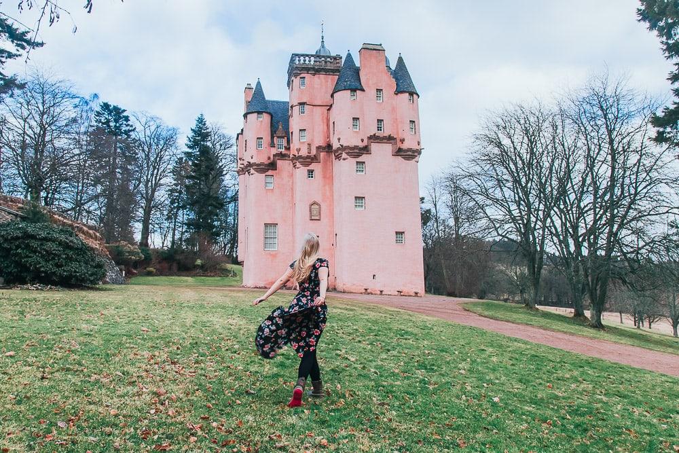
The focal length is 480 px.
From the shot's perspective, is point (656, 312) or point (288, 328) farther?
point (656, 312)

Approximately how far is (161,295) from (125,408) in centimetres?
1438

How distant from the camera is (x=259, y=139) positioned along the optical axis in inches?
1427

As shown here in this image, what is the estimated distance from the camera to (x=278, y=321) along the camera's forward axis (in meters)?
6.33

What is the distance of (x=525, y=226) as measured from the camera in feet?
97.5

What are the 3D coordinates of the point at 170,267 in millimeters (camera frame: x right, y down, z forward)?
(-15500, 3805, 43906)

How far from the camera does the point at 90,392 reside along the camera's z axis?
6398mm

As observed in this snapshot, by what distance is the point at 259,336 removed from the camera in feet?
20.9

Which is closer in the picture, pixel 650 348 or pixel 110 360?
pixel 110 360

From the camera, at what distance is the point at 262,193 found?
35500mm

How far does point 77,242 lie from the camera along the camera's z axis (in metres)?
19.1

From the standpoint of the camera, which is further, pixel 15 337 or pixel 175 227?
pixel 175 227

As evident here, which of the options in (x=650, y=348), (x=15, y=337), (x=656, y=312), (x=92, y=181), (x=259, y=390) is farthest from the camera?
(x=656, y=312)

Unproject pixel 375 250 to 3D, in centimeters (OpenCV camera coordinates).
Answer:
(239, 159, 3200)

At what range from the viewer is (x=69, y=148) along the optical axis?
3512 cm

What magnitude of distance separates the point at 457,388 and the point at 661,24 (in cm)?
2260

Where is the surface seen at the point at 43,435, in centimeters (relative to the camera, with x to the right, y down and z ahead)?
(-311, 219, 501)

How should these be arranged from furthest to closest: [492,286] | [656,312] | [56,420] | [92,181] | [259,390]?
[492,286], [656,312], [92,181], [259,390], [56,420]

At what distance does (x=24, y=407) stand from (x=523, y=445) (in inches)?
239

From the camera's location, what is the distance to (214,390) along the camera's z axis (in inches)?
272

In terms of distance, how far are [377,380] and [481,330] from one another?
30.3 feet

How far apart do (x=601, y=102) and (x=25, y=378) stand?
27.8 meters

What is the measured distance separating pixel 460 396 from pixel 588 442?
194 centimetres
